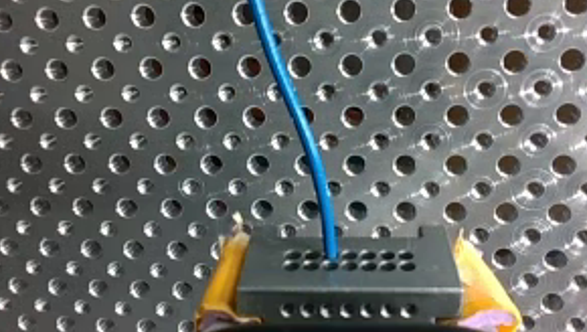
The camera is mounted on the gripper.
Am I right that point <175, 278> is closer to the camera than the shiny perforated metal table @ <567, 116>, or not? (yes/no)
No.
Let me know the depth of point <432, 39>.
~22.5 centimetres.
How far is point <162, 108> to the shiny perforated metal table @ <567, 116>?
~15.9 centimetres.
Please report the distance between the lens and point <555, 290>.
~24.3 centimetres.
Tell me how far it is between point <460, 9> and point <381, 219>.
~8.8 centimetres.
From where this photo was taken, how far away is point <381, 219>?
~24.9 centimetres.
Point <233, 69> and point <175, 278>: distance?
~10.0 centimetres.
